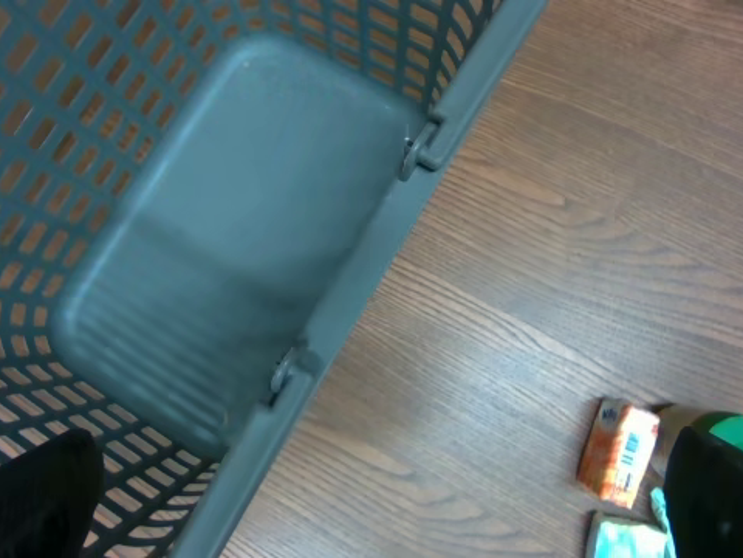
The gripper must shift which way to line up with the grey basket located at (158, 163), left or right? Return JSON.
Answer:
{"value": "left"}
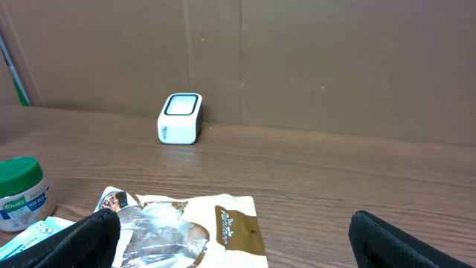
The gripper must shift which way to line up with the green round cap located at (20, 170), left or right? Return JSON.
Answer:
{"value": "left"}
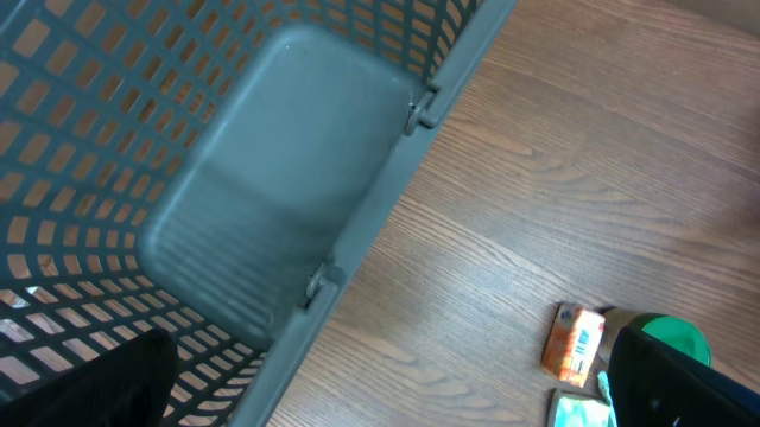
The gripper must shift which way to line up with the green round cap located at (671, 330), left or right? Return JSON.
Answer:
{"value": "right"}
